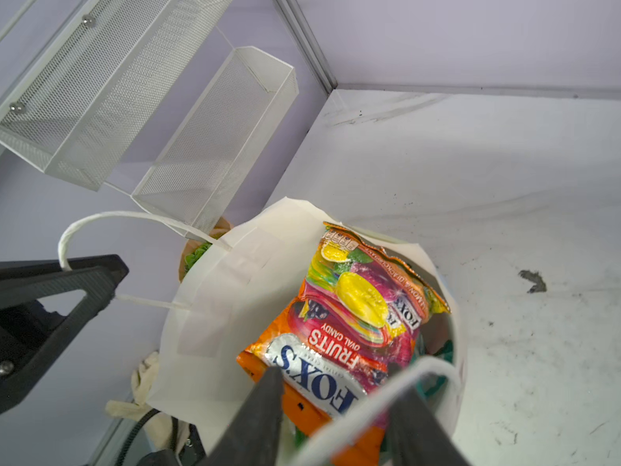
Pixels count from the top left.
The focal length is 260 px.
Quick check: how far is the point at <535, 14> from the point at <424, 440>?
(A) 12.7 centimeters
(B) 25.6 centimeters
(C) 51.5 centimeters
(C) 51.5 centimeters

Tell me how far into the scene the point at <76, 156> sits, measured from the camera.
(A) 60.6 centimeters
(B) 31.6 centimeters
(B) 31.6 centimeters

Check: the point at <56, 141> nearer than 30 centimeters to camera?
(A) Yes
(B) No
(B) No

